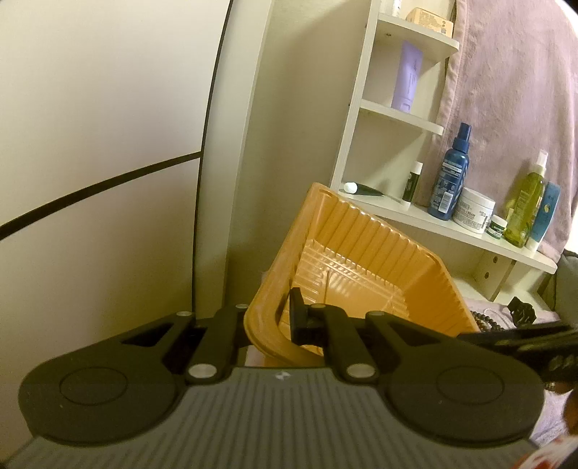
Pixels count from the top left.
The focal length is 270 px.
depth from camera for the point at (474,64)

28.2 centimetres

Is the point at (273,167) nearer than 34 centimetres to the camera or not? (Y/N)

N

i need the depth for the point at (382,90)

35.3 centimetres

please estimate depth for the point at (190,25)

24.6 centimetres

